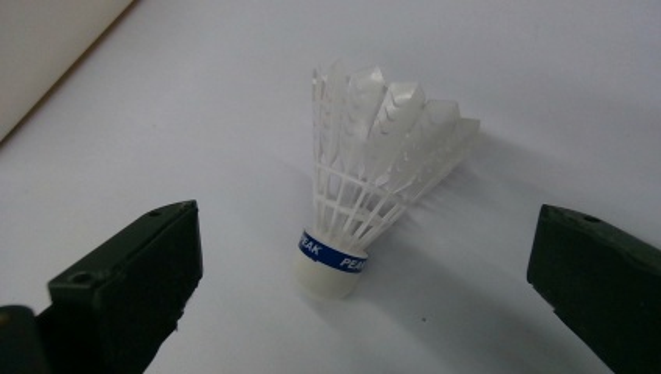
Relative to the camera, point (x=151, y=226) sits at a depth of 7.6 centimeters.
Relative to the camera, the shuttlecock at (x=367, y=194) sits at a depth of 11.1 centimeters.
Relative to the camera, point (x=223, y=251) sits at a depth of 16.0 centimeters.
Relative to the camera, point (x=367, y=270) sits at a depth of 13.4 centimeters.
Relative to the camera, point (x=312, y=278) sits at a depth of 11.9 centimeters.
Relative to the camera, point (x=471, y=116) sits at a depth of 14.4 centimeters.
